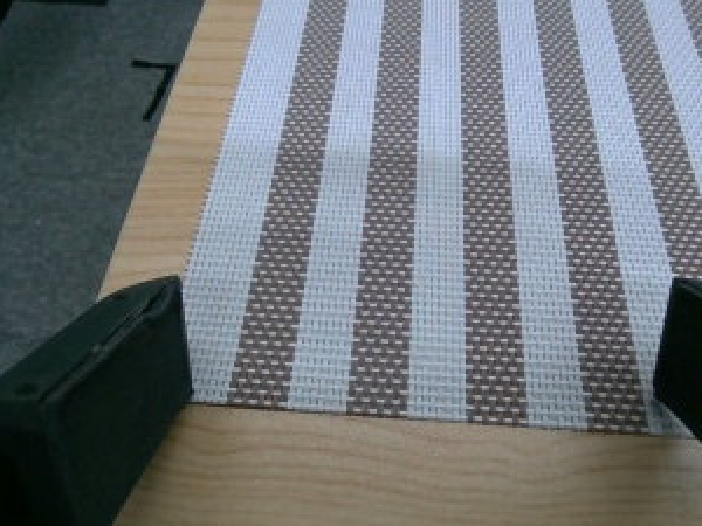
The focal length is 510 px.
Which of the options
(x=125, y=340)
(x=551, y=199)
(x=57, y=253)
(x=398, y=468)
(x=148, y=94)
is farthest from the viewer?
(x=148, y=94)

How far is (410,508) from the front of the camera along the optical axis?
0.09 meters

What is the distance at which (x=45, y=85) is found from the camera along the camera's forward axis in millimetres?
1083

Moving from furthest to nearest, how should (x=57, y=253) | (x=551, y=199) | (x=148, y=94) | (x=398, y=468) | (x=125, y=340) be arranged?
(x=148, y=94)
(x=57, y=253)
(x=551, y=199)
(x=398, y=468)
(x=125, y=340)

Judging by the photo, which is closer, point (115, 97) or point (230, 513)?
point (230, 513)

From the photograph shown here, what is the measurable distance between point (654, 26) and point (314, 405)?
0.15 meters

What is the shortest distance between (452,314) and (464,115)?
0.06 m

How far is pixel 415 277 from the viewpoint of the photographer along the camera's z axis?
0.358 ft

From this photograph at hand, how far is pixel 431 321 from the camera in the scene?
4.10 inches

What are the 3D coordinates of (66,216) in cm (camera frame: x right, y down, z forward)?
(-50.0, -8.2, 91.9)

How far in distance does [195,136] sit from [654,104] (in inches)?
4.75

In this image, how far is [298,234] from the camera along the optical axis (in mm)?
116

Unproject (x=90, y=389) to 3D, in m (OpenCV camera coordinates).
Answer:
(-0.032, 0.015, 0.063)

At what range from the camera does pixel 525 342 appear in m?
0.10

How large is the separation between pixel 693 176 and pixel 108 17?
4.417 feet

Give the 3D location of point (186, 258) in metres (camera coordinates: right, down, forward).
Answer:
(-0.036, -0.001, 0.114)

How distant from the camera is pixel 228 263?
11.3cm

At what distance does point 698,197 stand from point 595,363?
5.3 centimetres

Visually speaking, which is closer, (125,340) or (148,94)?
(125,340)

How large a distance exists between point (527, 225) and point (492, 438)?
0.05m

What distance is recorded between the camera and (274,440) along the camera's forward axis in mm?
94

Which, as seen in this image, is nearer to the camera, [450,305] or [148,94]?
[450,305]

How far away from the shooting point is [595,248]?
0.11m
